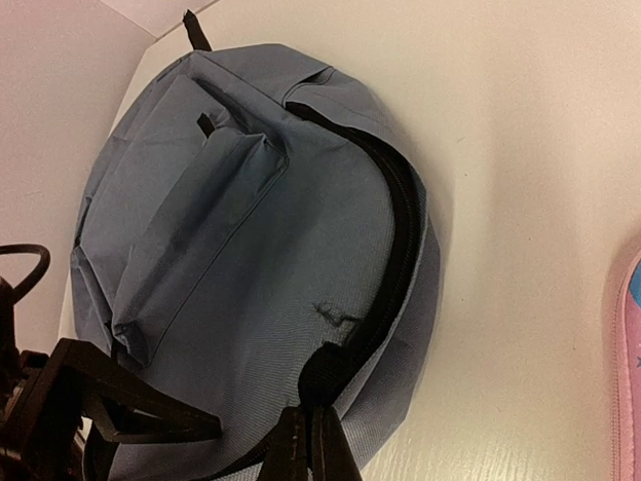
- Which one's further back, the point at (208, 192) or the point at (366, 411)?
- The point at (208, 192).
- Is the point at (156, 153) less than 70 cm out from the lens? Reply YES or NO.
- YES.
- Which one is farther, camera-wise: the point at (261, 200) or the point at (604, 260)?
- The point at (261, 200).
- Tell me which of the point at (577, 60) and the point at (620, 271) sits nearer to the lens.
- The point at (620, 271).
- What is the Euclidean distance between the point at (261, 200) and the point at (577, 60) in centimetres?
- 23.9 cm.
- Find the real distance, not the image one, between the point at (620, 271) and the point at (208, 192). [centimetres]
- 26.4 cm.
